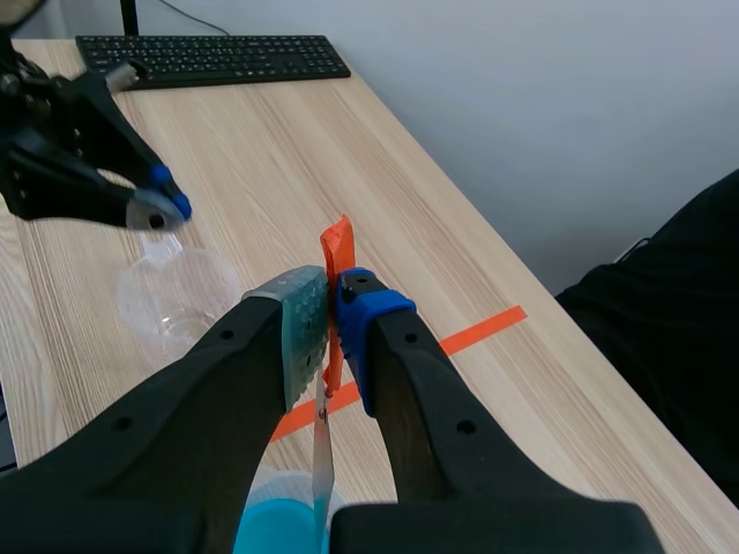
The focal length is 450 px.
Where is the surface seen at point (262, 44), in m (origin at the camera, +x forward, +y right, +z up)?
(0.769, -0.195, 0.395)

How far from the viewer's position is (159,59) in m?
0.66

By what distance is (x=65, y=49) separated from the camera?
639 mm

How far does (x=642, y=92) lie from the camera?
0.83 metres

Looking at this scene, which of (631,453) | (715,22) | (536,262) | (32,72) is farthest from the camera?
(536,262)

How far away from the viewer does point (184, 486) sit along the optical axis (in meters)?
0.07

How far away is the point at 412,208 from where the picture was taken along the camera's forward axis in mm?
647

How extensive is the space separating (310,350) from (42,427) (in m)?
0.36

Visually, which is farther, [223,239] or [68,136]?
[223,239]

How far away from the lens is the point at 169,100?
2.095 feet

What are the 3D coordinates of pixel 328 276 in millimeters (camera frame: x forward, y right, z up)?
(126, -13, -1)

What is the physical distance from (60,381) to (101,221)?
0.23 m

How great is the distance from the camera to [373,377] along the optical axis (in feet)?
0.34

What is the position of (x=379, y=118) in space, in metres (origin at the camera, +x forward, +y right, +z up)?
(0.763, 0.005, 0.264)

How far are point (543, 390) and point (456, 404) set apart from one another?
49.7 centimetres

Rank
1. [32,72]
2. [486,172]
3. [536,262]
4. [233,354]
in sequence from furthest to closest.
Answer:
[536,262]
[486,172]
[32,72]
[233,354]

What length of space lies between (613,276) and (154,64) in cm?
84.7

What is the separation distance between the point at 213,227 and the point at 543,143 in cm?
71.4

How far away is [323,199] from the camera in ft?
1.99

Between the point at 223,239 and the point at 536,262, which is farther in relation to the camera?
the point at 536,262

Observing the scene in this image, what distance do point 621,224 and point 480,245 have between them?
1.924 feet

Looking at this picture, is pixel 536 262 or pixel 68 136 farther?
pixel 536 262

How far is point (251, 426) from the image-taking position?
9.0 cm
